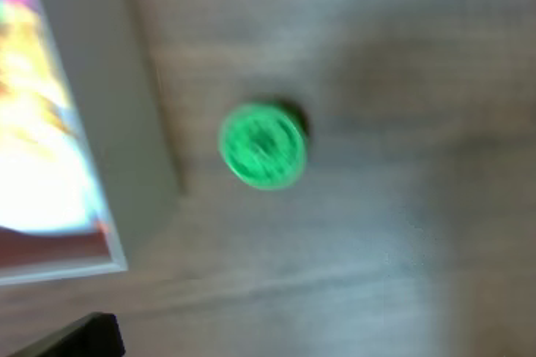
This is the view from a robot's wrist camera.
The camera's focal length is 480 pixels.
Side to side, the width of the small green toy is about 0.053 m.
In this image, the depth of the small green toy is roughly 0.289 m.
